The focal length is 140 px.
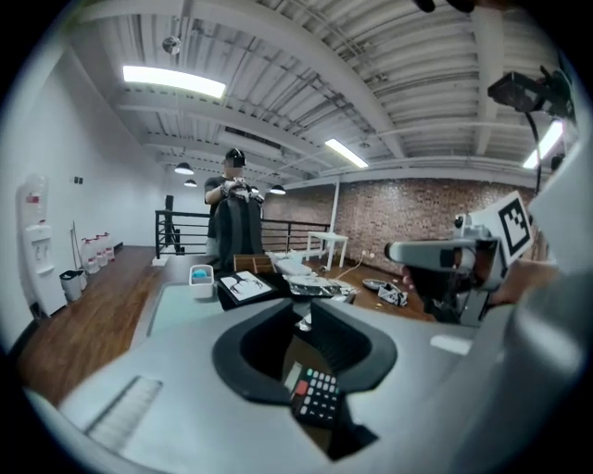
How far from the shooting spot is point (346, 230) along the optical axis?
4.118 m

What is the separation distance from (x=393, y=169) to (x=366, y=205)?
3.885 ft

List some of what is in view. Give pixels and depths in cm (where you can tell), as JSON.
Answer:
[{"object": "person", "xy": [213, 195], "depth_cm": 85.9}, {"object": "calculator", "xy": [318, 396]}]

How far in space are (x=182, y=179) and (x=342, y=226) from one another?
6314 millimetres

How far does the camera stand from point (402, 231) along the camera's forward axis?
2876mm

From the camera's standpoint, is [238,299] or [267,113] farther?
[267,113]

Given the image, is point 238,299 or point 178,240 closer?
point 238,299

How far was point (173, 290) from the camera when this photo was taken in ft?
1.433

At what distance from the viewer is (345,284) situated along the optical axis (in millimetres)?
565

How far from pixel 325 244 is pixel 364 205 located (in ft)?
5.563

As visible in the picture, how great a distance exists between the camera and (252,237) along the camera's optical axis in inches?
32.81

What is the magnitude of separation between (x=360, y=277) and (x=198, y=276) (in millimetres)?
3084

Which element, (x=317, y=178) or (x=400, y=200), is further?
(x=317, y=178)

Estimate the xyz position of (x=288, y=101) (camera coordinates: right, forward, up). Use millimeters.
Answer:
(-158, 1815, 2157)

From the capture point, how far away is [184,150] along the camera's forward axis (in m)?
2.774

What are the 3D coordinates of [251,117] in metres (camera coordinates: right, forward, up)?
(-0.922, 2.235, 2.264)

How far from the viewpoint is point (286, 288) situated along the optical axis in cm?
47.0

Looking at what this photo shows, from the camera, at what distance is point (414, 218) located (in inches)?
104.80
